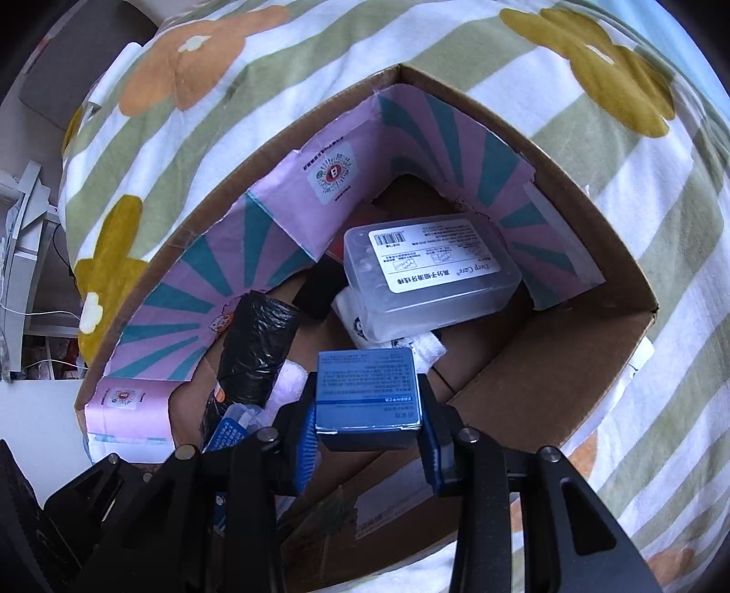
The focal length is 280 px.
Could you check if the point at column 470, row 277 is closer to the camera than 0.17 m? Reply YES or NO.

YES

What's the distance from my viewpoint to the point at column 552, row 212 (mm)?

I'd estimate 96 mm.

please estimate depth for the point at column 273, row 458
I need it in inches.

About 2.6 in.

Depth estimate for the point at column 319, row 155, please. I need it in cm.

I'd say 11.8 cm.

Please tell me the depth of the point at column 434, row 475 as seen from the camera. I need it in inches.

Approximately 2.6 in.

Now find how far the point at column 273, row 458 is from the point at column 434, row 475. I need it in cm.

Estimated: 4.4 cm.

